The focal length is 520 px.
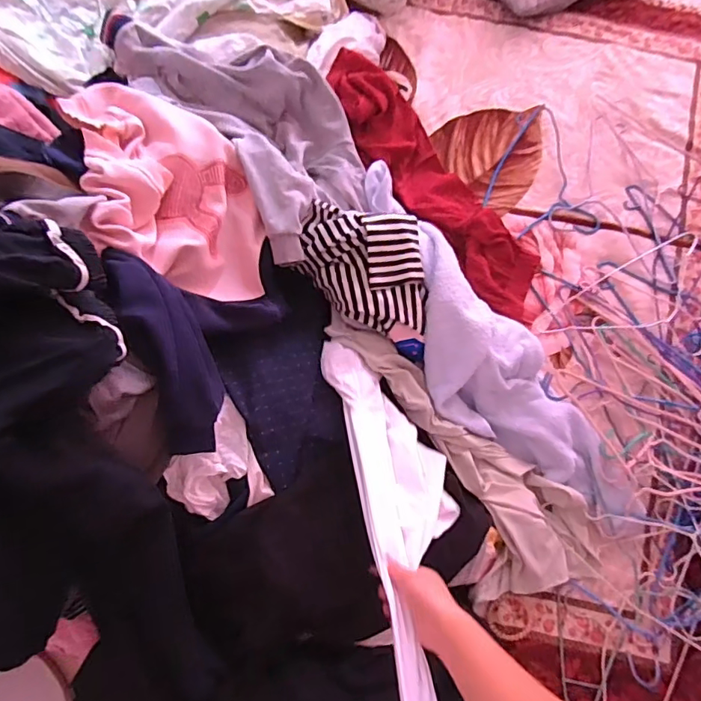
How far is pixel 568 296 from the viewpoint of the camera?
1021mm

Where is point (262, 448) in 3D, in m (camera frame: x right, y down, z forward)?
(-0.130, 0.146, 0.750)

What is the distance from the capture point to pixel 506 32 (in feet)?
4.18

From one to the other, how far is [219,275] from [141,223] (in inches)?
5.24

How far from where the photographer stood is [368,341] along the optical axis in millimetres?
854

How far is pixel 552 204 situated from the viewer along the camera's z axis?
43.27 inches

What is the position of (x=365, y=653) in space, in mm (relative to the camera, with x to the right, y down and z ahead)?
(22, 452, 735)

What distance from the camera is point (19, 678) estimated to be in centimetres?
110.6

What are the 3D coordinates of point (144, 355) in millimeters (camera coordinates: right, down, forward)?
(-253, 9, 635)

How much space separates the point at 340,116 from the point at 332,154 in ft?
0.22

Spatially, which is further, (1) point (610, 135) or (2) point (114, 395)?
(1) point (610, 135)

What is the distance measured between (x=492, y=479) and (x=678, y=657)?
38.7 centimetres

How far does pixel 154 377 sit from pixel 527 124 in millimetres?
960

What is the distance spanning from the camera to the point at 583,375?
92.4cm

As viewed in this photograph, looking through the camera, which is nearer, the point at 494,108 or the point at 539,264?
the point at 539,264

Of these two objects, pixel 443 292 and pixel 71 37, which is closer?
pixel 443 292

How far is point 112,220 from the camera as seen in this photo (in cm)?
69.9

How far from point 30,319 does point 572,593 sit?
0.85 meters

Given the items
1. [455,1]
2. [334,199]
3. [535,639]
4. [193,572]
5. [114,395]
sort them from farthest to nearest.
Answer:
[455,1], [334,199], [535,639], [193,572], [114,395]

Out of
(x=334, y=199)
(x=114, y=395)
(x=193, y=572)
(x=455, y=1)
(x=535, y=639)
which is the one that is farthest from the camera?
(x=455, y=1)

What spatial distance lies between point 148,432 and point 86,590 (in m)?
0.20

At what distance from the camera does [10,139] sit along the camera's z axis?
3.005 ft

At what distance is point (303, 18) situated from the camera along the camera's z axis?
1097mm
